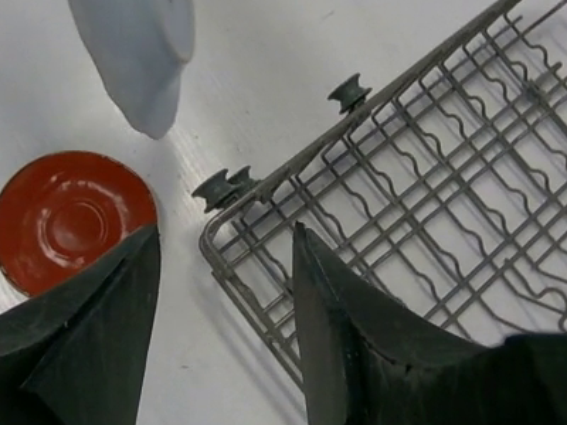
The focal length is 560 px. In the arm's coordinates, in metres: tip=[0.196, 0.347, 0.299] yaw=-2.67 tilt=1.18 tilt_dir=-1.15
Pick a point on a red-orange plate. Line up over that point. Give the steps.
Red-orange plate: at (70, 204)
Where the gripper would land: (193, 307)
Error right in the picture: about -0.096 m
Error up in the picture: about 0.074 m
Picture right, in the arm's axes = (cos(yaw), sin(yaw)) = (cos(-2.67), sin(-2.67)) = (-0.891, -0.454)
Picture up, in the arm's axes = (-sin(yaw), cos(yaw)) = (0.454, -0.891)
Move = error right * picture right + error up * picture up = -0.096 * (-0.891, -0.454) + 0.074 * (0.454, -0.891) = (0.119, -0.022) m
New position = tip + move = (0.196, 0.347) + (0.119, -0.022) = (0.315, 0.325) m
Distance to move = sqrt(0.119^2 + (-0.022)^2) = 0.121 m
Lined up already (within 0.02 m)? 0.121 >= 0.02, so no
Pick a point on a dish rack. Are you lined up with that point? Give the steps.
Dish rack: at (502, 190)
Where the gripper would land: (193, 307)
Error right in the picture: about 0.262 m
Error up in the picture: about 0.102 m
Picture right, in the arm's axes = (cos(yaw), sin(yaw)) = (cos(-2.67), sin(-2.67)) = (-0.891, -0.454)
Picture up, in the arm's axes = (-sin(yaw), cos(yaw)) = (0.454, -0.891)
Move = error right * picture right + error up * picture up = 0.262 * (-0.891, -0.454) + 0.102 * (0.454, -0.891) = (-0.187, -0.210) m
New position = tip + move = (0.196, 0.347) + (-0.187, -0.210) = (0.009, 0.137) m
Distance to move = sqrt((-0.187)^2 + (-0.210)^2) = 0.281 m
Lined up (within 0.02 m)? 0.281 >= 0.02, so no
